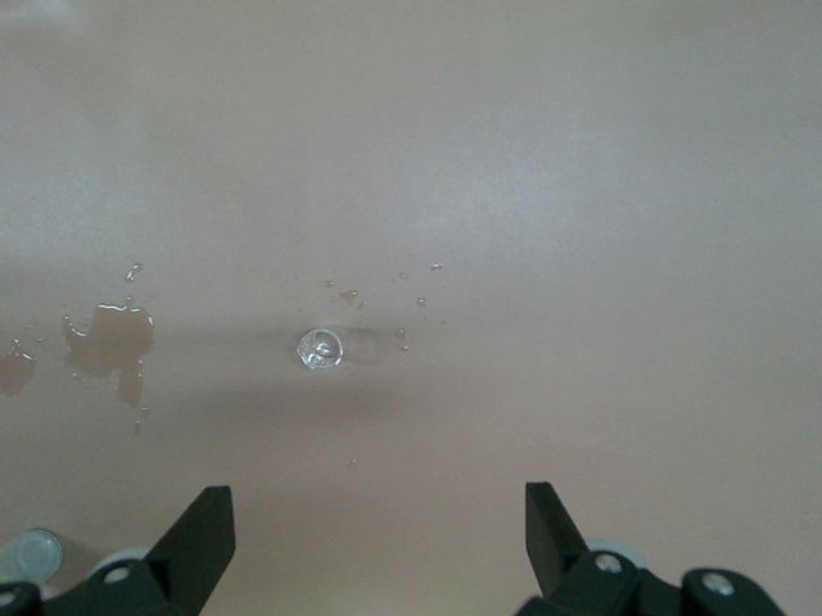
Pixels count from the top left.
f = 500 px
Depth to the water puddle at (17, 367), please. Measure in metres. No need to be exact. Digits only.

0.65

